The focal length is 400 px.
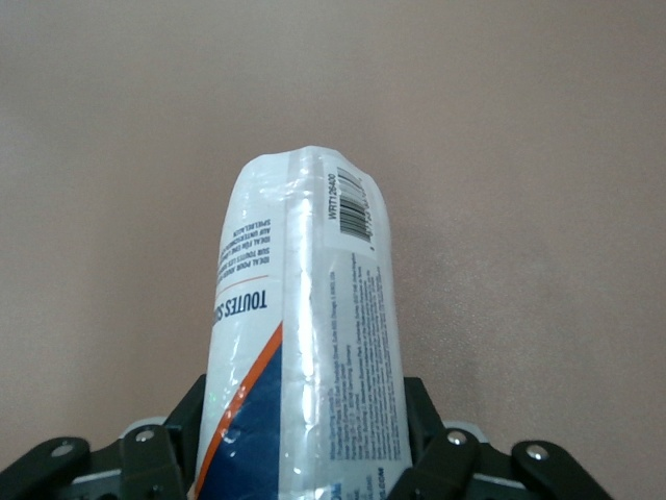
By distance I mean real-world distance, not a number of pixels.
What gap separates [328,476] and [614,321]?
0.14m

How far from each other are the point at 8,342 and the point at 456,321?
259 millimetres

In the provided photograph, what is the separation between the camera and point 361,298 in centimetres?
12.7

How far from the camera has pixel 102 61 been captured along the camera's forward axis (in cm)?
37.6

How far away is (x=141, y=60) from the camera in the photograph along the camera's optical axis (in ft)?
1.19

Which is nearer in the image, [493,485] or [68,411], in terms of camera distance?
[493,485]

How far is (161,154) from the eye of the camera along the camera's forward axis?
0.955 feet

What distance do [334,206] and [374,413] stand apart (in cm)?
6.7

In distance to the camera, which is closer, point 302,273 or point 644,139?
point 302,273

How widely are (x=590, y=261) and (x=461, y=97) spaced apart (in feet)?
0.42

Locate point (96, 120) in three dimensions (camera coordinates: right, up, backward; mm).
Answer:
(-199, 111, -332)

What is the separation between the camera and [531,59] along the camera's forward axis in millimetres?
254

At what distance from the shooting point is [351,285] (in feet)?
0.42

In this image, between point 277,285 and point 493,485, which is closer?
point 493,485

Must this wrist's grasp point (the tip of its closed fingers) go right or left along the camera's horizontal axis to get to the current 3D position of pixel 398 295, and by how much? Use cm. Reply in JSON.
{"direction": "right", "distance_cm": 4.1}

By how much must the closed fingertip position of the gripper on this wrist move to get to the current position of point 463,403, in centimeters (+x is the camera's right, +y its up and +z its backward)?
(6.4, -0.1, -0.5)

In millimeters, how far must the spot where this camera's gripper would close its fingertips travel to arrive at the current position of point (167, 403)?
82

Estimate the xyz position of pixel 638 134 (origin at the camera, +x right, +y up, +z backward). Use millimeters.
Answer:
(160, 63, -211)

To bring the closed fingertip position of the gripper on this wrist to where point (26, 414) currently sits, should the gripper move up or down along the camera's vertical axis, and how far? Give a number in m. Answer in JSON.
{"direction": "down", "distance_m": 0.023}

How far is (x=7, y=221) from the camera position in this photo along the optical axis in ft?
0.97

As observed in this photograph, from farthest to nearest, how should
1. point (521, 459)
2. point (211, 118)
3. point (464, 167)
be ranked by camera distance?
point (211, 118) > point (464, 167) > point (521, 459)

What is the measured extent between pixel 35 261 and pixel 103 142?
10.6 cm

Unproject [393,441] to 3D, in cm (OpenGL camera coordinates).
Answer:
(1.6, -5.2, -11.2)

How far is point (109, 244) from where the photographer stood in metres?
0.26

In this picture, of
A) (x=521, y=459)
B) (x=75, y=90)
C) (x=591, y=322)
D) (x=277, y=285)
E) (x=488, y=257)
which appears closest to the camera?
(x=521, y=459)

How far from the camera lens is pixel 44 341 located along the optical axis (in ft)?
0.77

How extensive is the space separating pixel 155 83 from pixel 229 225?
258 millimetres
